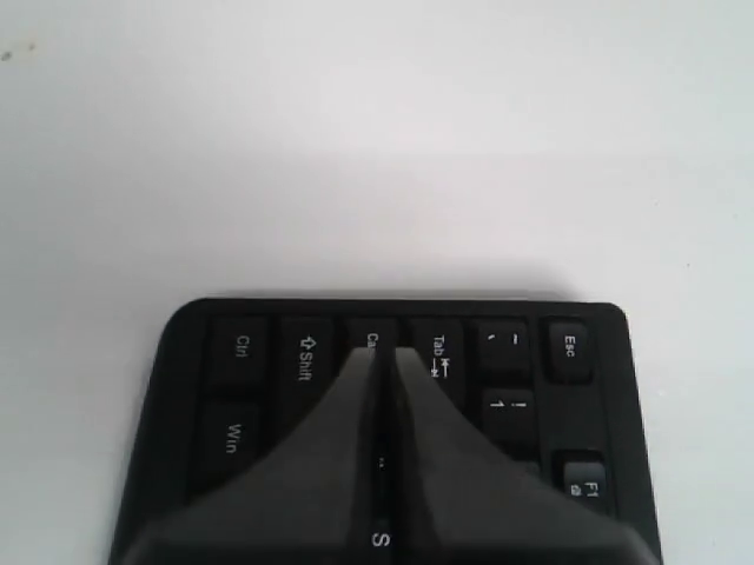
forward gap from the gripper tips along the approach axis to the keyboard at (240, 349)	4.6 centimetres
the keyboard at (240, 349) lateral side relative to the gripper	left
